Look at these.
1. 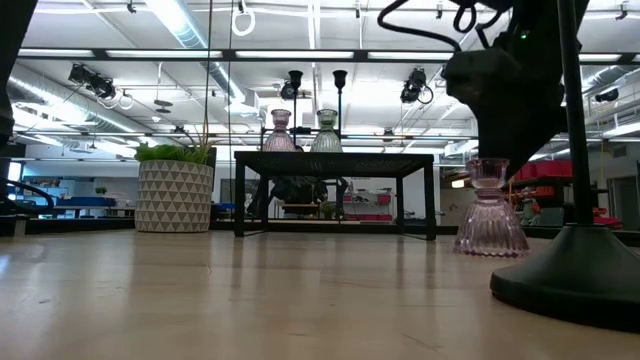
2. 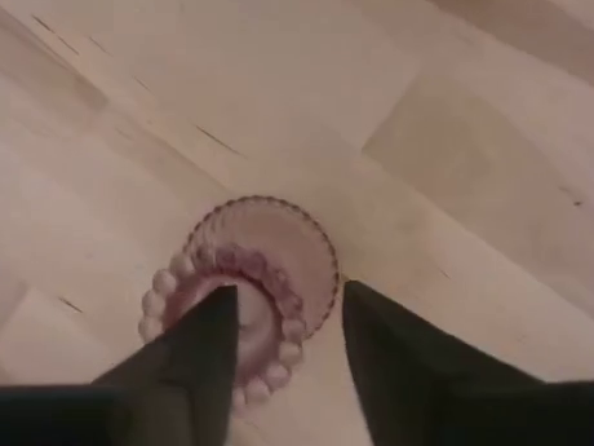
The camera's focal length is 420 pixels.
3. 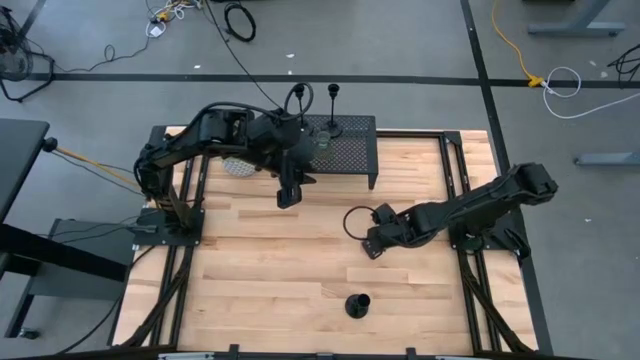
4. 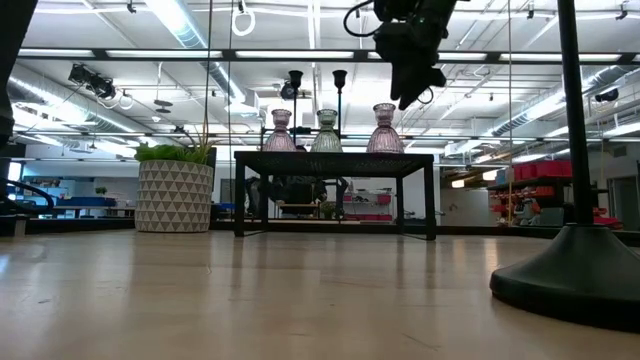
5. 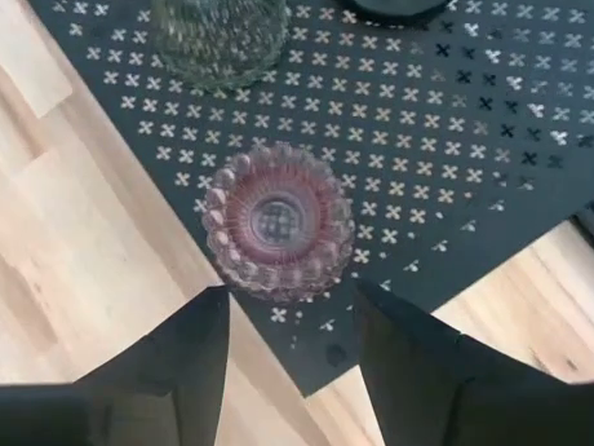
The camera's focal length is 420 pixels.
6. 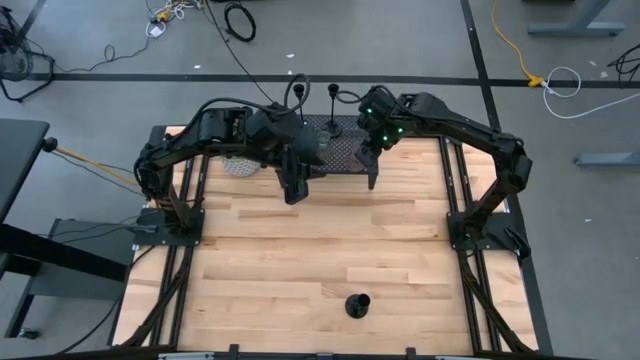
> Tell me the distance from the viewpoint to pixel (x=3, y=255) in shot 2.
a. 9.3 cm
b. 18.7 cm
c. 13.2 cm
b. 18.7 cm
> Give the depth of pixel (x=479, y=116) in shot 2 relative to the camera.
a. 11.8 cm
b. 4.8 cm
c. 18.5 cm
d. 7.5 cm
c. 18.5 cm
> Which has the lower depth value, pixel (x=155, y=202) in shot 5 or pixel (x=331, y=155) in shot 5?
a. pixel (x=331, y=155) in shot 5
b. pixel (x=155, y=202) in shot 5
a. pixel (x=331, y=155) in shot 5
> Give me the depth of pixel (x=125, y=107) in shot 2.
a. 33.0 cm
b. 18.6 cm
b. 18.6 cm
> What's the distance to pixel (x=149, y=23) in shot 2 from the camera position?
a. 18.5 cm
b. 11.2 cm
a. 18.5 cm
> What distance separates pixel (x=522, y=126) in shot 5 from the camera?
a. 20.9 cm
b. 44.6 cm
a. 20.9 cm
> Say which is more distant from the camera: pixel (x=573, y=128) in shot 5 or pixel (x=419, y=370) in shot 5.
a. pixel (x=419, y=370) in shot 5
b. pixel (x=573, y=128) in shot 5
b. pixel (x=573, y=128) in shot 5
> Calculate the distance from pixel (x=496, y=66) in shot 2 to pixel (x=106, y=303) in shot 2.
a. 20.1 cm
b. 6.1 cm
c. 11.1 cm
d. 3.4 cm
a. 20.1 cm
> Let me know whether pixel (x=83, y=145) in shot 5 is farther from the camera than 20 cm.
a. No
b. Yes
b. Yes
